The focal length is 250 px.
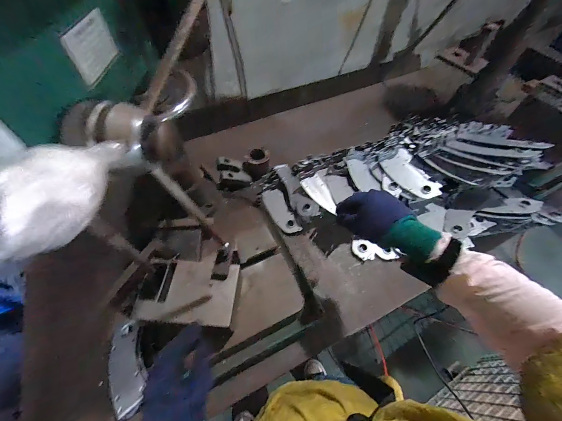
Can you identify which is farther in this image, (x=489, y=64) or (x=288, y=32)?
(x=288, y=32)

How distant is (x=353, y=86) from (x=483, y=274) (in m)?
1.507

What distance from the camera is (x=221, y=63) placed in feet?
4.024

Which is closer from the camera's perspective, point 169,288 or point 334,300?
point 169,288

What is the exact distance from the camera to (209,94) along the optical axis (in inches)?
46.81

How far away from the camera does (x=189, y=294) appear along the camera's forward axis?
484 mm

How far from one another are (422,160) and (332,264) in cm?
39.1

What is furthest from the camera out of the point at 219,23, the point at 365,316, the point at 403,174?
the point at 219,23

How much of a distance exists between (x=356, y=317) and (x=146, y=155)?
0.586m

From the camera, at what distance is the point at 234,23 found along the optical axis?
127.9 centimetres

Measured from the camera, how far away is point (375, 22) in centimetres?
130.5

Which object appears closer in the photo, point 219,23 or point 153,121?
point 153,121

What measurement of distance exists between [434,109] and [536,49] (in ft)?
2.461

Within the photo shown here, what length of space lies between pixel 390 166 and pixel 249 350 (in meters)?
0.612

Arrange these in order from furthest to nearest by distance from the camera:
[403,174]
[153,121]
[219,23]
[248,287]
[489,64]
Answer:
[219,23]
[489,64]
[403,174]
[248,287]
[153,121]

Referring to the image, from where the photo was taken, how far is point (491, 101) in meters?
0.932

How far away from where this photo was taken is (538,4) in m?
0.746

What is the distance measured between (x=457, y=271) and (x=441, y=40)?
177.7 cm

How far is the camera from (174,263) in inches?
20.48

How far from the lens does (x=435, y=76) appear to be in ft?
3.935

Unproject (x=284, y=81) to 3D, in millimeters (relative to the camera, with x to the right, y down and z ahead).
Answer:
(19, -771, 1523)

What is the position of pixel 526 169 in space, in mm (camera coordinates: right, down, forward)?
(722, -119, 747)

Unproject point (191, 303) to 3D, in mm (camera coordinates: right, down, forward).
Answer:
(-168, 175, 478)
